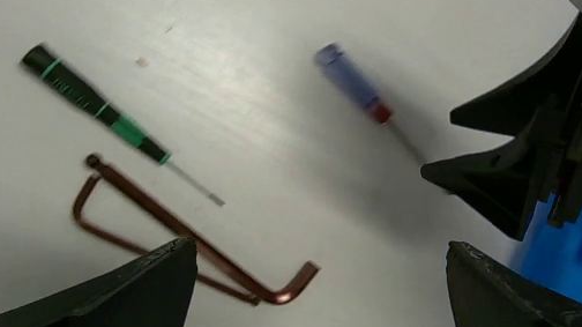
Operator: gripper left or right of the brown L-shaped hex key located at [106, 172]?
(a) right
(b) left
Robot: (a)
Operator: When the green-black screwdriver located at [39, 61] is moved to the red-blue screwdriver located at [333, 61], does it go right or left in the photo?
(a) left
(b) right
Robot: (b)
Operator: As seen in the frame, should the green-black screwdriver located at [39, 61] be carried up or down to reach the brown L-shaped hex key located at [106, 172]?
(a) down
(b) up
Robot: (a)
Operator: Relative to the photo, should the brown L-shaped hex key located at [106, 172] be pushed down or up so it arrives at the red-blue screwdriver located at [333, 61]?
(a) down
(b) up
Robot: (b)
